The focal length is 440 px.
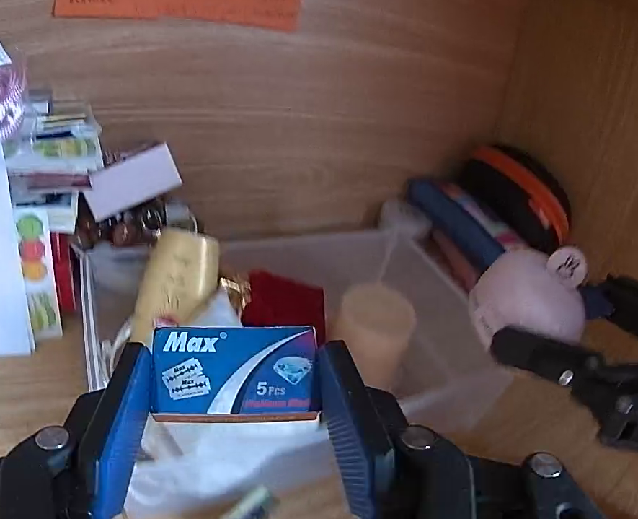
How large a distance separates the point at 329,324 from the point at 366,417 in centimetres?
29.4

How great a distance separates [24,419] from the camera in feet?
0.726

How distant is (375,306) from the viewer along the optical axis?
295 millimetres

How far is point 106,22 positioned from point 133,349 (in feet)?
0.962

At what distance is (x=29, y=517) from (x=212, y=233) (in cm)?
40.6

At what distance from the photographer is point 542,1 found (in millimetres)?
441

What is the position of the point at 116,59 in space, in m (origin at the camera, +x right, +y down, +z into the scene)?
(-0.156, -0.160, 0.300)

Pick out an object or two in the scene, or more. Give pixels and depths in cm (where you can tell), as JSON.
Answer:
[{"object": "red cloth", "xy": [285, 297], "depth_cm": 30.3}, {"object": "clear plastic bin", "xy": [445, 295]}]

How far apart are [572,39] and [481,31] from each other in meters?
0.117

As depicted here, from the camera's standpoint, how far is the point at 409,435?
0.259ft

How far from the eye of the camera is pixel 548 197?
446 mm

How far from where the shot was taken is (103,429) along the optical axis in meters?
0.072

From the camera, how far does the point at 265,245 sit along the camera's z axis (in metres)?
0.317

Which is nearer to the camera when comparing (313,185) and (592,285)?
(592,285)

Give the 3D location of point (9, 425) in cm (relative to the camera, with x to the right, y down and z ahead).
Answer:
(-18.8, 10.8, 21.3)

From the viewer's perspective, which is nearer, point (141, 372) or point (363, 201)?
point (141, 372)

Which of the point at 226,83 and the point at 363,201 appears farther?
the point at 363,201

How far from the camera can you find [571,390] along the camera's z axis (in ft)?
0.524
